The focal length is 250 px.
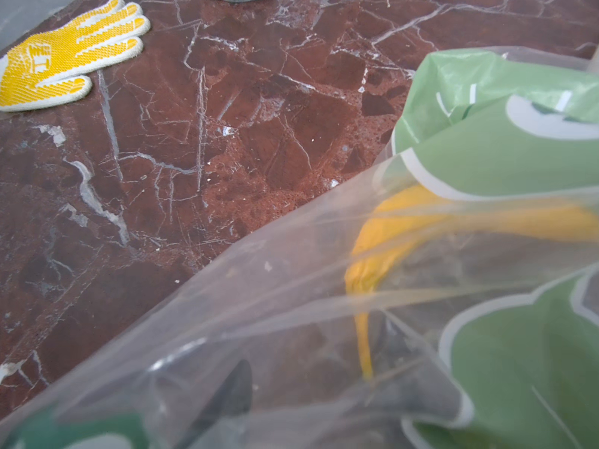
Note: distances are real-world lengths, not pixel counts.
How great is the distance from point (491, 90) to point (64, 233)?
0.32 meters

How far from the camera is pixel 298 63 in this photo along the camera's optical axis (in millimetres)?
241

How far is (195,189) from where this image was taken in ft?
0.68

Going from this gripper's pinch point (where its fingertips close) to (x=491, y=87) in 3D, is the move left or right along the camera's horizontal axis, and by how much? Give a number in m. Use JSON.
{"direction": "right", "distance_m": 0.098}

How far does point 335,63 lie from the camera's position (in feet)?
0.76

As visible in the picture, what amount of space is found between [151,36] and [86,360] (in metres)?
0.32

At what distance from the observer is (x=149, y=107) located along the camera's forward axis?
0.844ft

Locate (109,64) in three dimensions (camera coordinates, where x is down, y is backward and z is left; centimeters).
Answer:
(-16.7, -29.5, 21.1)

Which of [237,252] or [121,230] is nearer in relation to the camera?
[237,252]

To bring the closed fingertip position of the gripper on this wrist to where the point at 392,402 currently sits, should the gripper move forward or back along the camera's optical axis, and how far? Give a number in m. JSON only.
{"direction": "back", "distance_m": 0.017}

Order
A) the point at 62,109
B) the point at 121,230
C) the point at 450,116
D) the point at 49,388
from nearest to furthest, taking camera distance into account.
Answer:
the point at 450,116
the point at 49,388
the point at 121,230
the point at 62,109

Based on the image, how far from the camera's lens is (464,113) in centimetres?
13.6

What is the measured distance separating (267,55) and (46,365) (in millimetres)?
289

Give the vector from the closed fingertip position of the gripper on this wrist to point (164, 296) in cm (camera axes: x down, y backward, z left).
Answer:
(-0.6, -8.3, 9.8)

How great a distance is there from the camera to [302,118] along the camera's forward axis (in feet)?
0.70

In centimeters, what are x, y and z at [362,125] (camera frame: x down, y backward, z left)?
(-7.4, -20.0, -5.1)

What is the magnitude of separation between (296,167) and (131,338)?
6.11 inches

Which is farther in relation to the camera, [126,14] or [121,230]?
[126,14]

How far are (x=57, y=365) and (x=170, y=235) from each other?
4.01 inches

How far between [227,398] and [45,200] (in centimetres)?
26.6

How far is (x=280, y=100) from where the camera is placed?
227mm

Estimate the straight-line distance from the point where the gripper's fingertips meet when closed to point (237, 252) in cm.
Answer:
10.1

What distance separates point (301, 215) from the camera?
17.6 cm

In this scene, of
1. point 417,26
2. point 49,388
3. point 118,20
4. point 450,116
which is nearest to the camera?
point 450,116

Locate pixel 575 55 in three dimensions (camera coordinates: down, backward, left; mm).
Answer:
(-123, -186, -216)

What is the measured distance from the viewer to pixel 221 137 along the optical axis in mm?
224

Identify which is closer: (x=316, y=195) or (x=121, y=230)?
(x=316, y=195)
